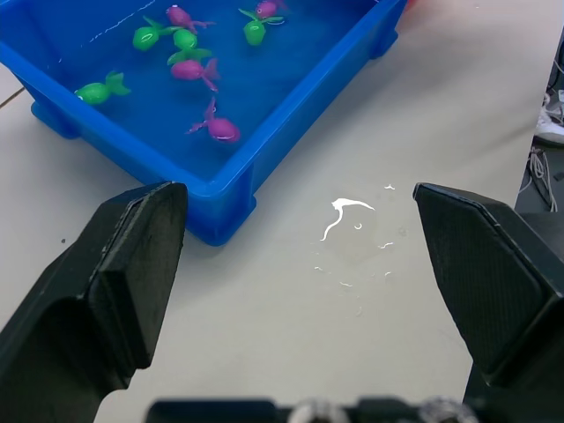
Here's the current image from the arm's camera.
Operator: Please tell me whether the point at x=117, y=255 or the point at x=20, y=32 is farther from the camera.
[1] the point at x=117, y=255
[2] the point at x=20, y=32
Robot: [2]
Operator: Give the 3D distance separating the point at x=486, y=299 and the point at x=20, y=32.
[1] 31.6 cm
[2] 131.7 cm
[3] 269.0 cm
[4] 64.5 cm
Robot: [1]
Operator: depth from camera for the point at x=486, y=299
[1] 6.9 cm
[2] 2.6 cm
[3] 4.2 cm
[4] 1.6 cm
Robot: [1]
Operator: How far away does the point at x=389, y=30 sit from the point where this was shot?
[1] 32.2 cm
[2] 14.9 cm
Robot: [1]
Operator: between the point at x=250, y=278 and the point at x=178, y=230 which is further from camera
[1] the point at x=178, y=230
[2] the point at x=250, y=278
Robot: [2]
